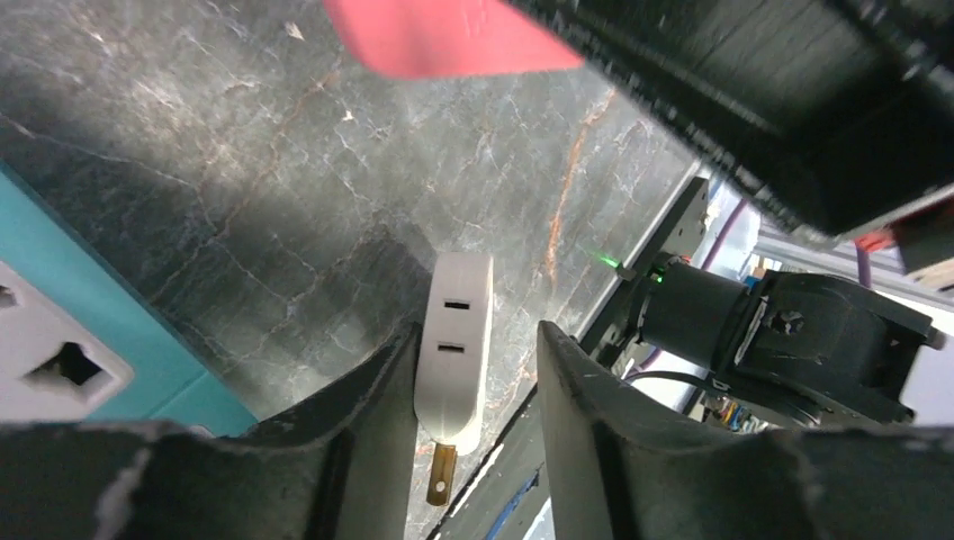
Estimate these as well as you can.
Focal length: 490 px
In pixel coordinates, is x of the white adapter at (455, 340) minus x of the white power strip at (64, 374) negative or positive? -> positive
If this scene were split into depth-ordered layers for compositing, would the layer for the white power strip at (64, 374) sit below the layer for the white adapter at (455, 340)? -> no
Sweeping a vertical line from the image's left edge toward its right, would it reach the white power strip at (64, 374) before the white adapter at (455, 340)? -> yes
If a depth cutoff kept only the closer of the white power strip at (64, 374) and the white adapter at (455, 340), would the white power strip at (64, 374) be kept? -> yes
